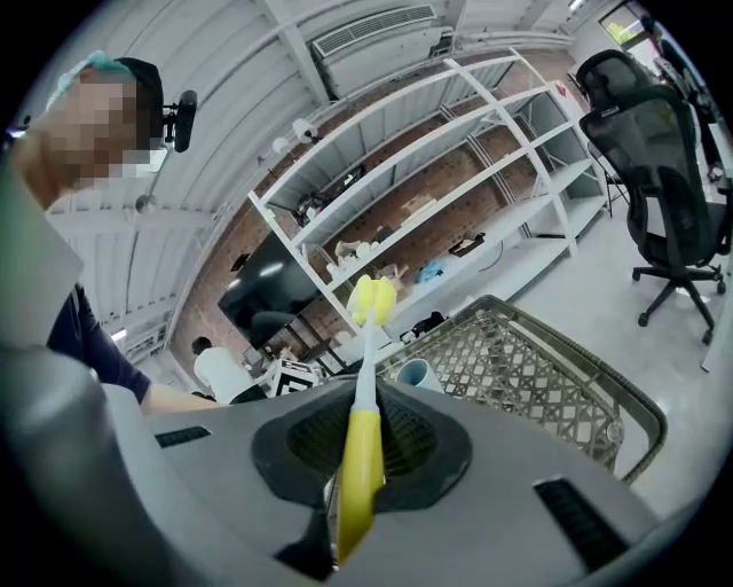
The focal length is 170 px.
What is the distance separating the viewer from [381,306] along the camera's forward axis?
169 mm

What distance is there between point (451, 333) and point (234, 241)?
8.051ft

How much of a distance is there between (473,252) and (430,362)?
93.5 cm

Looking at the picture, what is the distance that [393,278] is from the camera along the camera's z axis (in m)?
1.292

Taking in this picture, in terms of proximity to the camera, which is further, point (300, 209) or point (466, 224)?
point (466, 224)

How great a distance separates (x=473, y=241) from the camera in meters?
1.130

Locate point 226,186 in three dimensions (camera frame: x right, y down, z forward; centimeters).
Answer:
(-174.8, -132.5, 159.2)

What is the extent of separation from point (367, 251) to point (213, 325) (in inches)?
107.99

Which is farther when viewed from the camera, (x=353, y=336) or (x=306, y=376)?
(x=353, y=336)

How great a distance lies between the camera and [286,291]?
1458mm

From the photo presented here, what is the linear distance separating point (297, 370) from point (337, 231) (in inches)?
63.34

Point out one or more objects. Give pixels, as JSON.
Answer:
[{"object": "brush", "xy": [357, 471]}]

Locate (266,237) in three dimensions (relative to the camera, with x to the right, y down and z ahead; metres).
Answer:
(-0.863, -0.473, 1.325)

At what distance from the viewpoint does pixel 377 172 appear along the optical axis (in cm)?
97.2

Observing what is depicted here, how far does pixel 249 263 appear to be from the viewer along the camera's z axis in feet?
4.597

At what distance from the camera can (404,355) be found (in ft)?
1.995

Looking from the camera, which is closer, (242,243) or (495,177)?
(495,177)

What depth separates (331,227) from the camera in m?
1.459
